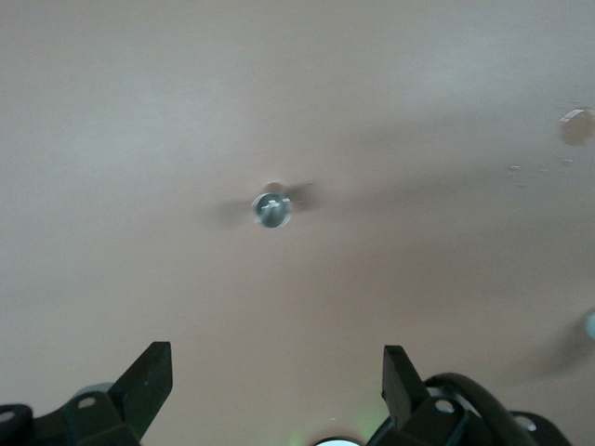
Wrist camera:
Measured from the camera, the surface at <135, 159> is 56 cm away.
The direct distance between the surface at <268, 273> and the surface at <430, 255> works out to 28 cm.
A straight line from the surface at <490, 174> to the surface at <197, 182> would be 48 cm long.
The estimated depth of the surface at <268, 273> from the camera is 62 cm.
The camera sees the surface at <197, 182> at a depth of 57 cm.
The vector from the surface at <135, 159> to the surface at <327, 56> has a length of 34 cm.
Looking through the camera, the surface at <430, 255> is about 63 cm away.
